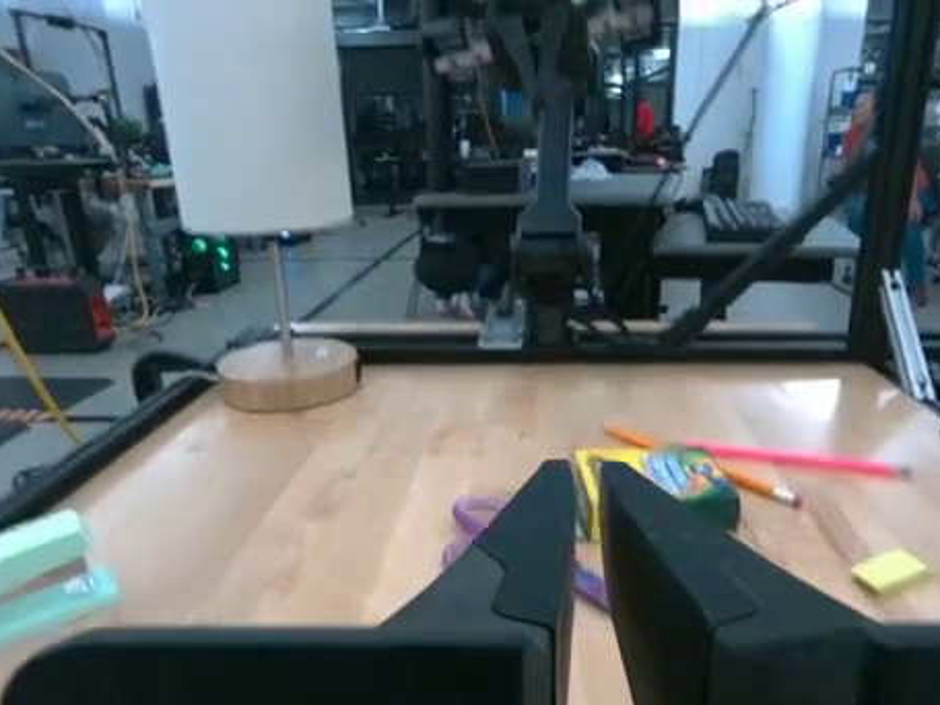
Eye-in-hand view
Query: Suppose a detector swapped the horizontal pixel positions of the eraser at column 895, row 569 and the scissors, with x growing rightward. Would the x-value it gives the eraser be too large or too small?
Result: too small
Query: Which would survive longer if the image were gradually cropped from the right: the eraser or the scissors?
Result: the scissors
